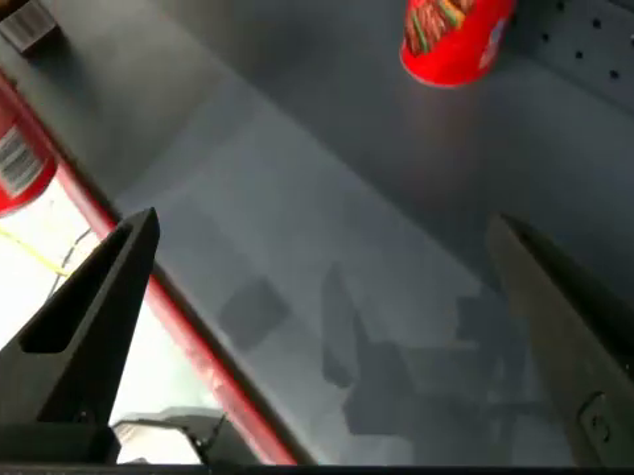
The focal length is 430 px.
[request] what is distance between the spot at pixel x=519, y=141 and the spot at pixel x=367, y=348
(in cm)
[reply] 18 centimetres
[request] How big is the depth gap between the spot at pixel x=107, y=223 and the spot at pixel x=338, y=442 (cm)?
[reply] 7 centimetres
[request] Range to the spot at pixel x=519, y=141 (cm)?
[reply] 30 centimetres
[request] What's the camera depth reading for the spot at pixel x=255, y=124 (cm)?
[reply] 33 centimetres
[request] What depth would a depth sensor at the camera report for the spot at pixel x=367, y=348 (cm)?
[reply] 26 centimetres
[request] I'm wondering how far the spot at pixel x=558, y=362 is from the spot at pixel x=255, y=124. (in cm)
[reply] 28 centimetres
